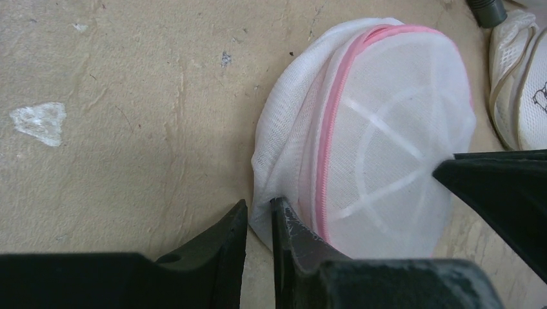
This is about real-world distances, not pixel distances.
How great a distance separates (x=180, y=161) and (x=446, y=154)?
153mm

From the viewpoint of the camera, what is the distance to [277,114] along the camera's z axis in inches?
5.53

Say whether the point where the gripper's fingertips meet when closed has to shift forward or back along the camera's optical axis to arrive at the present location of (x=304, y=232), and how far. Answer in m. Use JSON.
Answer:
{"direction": "back", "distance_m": 0.049}

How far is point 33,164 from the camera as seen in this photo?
104mm

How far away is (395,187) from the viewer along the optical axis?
156 millimetres

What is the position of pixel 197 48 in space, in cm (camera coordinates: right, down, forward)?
(-4.0, -5.5, 13.9)

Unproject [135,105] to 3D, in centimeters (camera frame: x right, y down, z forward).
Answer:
(-6.4, -2.3, 12.3)

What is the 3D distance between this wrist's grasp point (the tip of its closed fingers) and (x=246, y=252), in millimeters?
29

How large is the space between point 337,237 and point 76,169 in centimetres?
12.5

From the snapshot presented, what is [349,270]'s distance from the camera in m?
0.03

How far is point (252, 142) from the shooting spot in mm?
154

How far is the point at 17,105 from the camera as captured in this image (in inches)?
4.00

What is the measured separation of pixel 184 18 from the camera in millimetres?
135

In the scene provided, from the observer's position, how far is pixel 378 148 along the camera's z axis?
0.491ft

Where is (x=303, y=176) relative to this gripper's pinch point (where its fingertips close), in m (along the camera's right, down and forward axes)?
(0.021, -0.015, -0.009)

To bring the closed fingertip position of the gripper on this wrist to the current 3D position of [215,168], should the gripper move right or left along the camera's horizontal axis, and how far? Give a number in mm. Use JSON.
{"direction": "left", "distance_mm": 24}

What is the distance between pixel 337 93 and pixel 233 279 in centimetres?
9.5

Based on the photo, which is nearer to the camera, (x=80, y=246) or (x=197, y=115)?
(x=80, y=246)

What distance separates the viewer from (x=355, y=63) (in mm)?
144

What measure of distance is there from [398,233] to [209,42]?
0.15 m

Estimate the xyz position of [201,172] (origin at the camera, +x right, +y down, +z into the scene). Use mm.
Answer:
(-38, 7, 139)

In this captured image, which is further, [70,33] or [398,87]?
[398,87]

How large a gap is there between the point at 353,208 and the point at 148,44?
0.13 meters

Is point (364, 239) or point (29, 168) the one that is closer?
point (29, 168)
